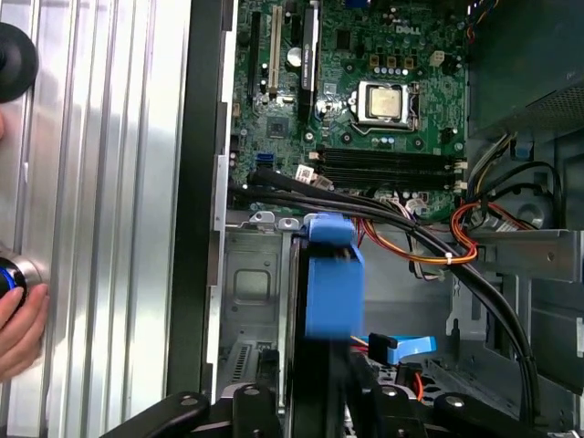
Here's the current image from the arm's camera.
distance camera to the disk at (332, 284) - 12.5 centimetres
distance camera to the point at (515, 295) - 28.3 centimetres
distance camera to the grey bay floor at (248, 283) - 36.9 centimetres
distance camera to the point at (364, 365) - 12.6 centimetres
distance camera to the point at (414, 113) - 37.1 centimetres
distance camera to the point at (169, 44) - 38.2 centimetres
